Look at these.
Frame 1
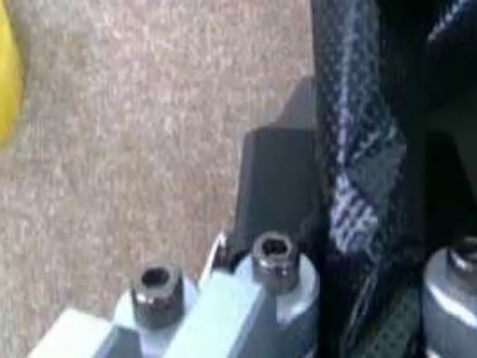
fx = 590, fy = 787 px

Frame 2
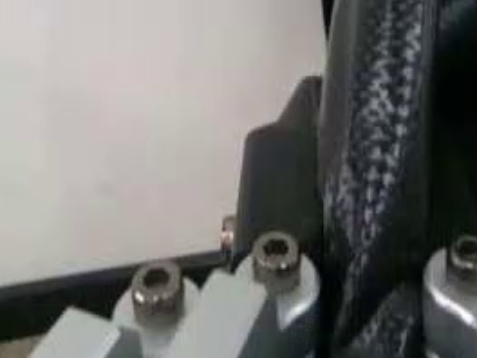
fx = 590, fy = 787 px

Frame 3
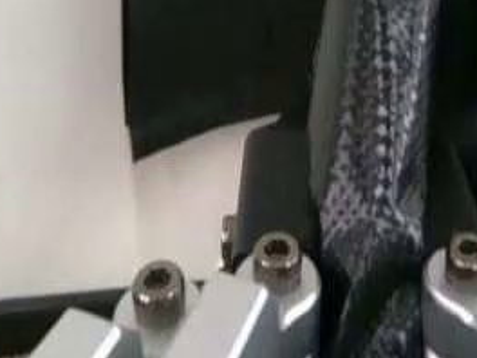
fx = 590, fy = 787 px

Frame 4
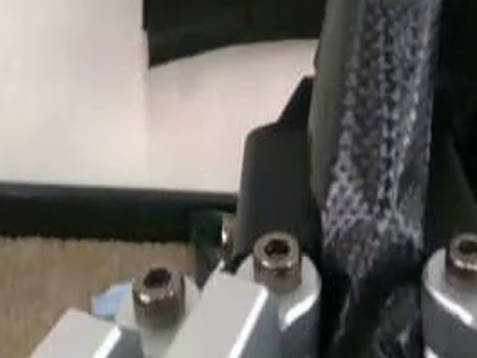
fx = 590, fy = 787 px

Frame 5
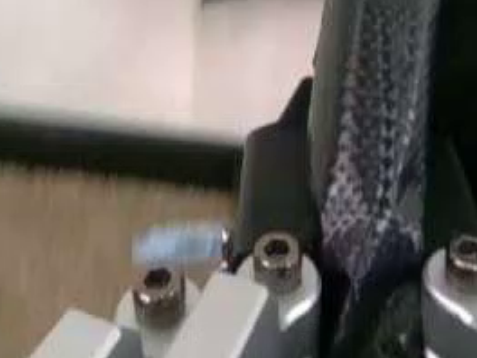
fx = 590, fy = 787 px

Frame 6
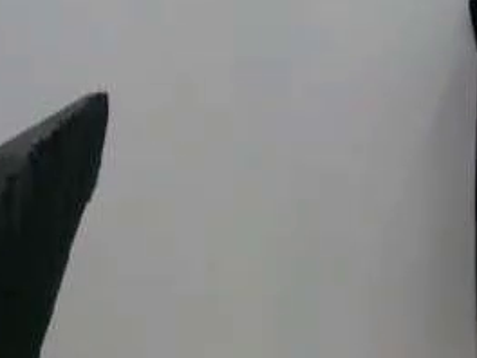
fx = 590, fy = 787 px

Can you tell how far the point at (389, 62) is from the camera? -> around 52.6 cm
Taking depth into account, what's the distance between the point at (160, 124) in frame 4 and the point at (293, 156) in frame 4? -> around 42.4 cm
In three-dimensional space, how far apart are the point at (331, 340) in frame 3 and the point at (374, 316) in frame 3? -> around 0.8 cm
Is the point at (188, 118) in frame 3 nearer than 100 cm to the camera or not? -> yes
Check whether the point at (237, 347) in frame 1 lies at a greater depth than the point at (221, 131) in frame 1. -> no
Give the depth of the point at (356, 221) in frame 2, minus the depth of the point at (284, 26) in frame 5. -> -38.7 cm
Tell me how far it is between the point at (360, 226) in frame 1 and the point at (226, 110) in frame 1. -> around 36.4 cm
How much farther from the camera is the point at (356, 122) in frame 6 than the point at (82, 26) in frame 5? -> 7.8 cm
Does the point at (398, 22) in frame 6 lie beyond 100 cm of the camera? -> no
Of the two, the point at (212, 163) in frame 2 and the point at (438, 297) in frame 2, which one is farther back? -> the point at (212, 163) in frame 2
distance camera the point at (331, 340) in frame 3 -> around 9.4 cm
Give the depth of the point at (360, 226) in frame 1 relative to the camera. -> around 9.4 cm
